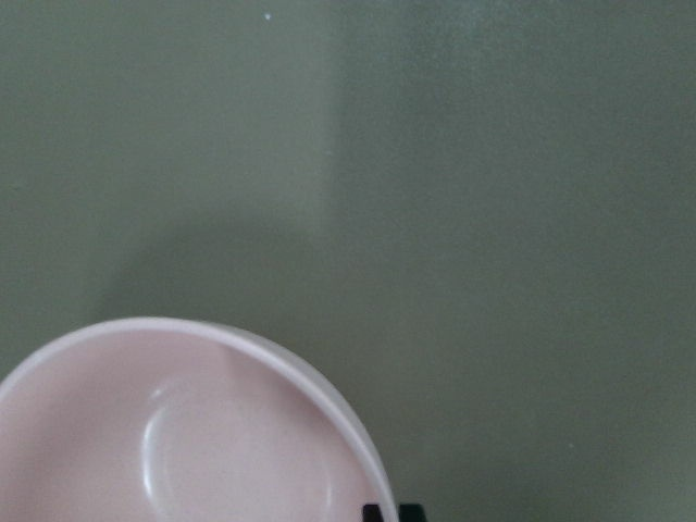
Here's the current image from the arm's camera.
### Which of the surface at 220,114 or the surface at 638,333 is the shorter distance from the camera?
The surface at 220,114 and the surface at 638,333 differ in depth, and the closer of them is the surface at 638,333.

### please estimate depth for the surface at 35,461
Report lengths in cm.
The surface at 35,461 is at a depth of 17.6 cm.

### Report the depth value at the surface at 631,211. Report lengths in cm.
From the lens, the surface at 631,211 is about 17.4 cm away.

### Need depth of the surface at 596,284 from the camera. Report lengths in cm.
The surface at 596,284 is at a depth of 17.6 cm.

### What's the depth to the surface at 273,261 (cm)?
Looking through the camera, the surface at 273,261 is about 19.7 cm away.

